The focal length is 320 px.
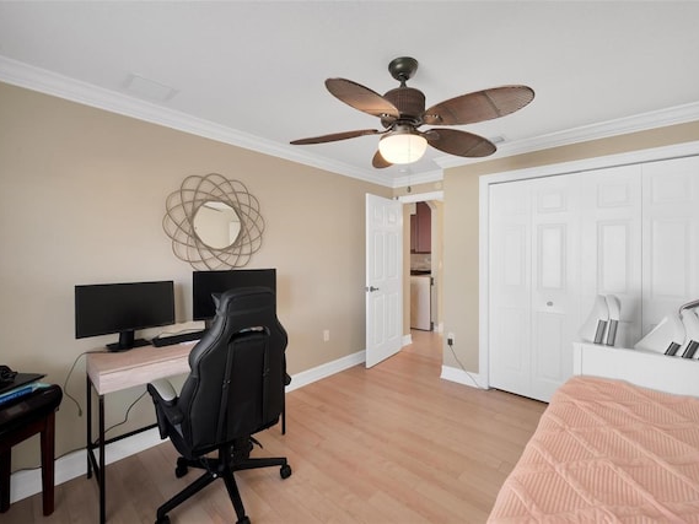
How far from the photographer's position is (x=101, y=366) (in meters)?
1.77

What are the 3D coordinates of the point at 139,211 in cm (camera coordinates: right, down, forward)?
(-147, -35, 226)

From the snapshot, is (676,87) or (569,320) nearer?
(676,87)

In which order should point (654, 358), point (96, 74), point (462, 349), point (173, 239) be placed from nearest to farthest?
1. point (654, 358)
2. point (96, 74)
3. point (173, 239)
4. point (462, 349)

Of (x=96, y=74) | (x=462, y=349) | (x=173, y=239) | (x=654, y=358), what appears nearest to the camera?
(x=654, y=358)

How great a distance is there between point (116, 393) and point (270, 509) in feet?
4.27

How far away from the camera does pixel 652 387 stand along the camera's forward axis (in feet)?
5.25

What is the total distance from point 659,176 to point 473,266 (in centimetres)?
155

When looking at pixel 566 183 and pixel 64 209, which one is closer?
pixel 64 209

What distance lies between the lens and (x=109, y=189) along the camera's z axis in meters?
2.14

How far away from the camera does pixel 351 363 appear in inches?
151

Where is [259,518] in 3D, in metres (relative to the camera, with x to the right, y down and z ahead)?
(-0.46, 1.33, 1.65)

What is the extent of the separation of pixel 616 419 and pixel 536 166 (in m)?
2.28

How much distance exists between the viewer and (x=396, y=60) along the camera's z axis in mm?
1655

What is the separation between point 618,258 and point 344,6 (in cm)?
266

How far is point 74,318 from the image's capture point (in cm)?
203

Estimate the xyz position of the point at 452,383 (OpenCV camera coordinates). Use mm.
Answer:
(1095, 1284, 3300)

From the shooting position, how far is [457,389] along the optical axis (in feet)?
10.3

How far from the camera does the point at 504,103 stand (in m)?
1.30

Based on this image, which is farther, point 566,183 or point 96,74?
point 566,183

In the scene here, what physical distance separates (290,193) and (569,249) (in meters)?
2.61

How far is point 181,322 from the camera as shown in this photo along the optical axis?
2.45 m

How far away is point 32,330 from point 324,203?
2.51m
